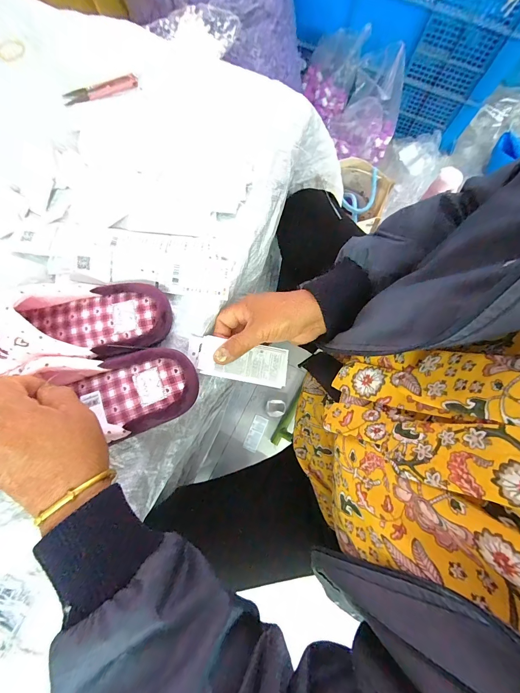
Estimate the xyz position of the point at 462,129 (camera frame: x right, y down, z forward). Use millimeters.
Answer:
(660, -707, 1008)

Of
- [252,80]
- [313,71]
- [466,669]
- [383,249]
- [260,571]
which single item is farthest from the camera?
[313,71]

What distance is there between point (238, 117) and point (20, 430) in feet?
1.470

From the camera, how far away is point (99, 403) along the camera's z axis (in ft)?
1.017

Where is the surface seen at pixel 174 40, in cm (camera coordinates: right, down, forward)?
(-11.9, -42.7, 43.2)

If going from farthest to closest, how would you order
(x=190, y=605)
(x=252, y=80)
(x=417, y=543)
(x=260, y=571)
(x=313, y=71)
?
(x=313, y=71) → (x=252, y=80) → (x=260, y=571) → (x=190, y=605) → (x=417, y=543)

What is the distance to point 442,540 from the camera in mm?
162

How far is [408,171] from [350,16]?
436 millimetres

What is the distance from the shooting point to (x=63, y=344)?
0.301 m

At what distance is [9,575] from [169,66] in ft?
2.077

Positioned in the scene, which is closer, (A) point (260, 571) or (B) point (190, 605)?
(B) point (190, 605)

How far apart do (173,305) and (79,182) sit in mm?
212

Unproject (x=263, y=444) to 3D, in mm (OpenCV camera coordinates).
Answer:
(9, 263, 834)

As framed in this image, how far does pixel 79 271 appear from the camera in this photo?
36.3cm

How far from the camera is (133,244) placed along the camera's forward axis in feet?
1.209

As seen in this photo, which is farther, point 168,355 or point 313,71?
point 313,71

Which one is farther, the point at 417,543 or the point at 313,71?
the point at 313,71

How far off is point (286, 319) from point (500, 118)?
125.7 centimetres

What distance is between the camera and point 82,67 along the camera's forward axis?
0.440 meters

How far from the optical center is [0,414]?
0.767ft

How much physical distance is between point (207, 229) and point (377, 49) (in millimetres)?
952

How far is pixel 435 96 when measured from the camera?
94.2 cm

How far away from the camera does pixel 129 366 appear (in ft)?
1.057
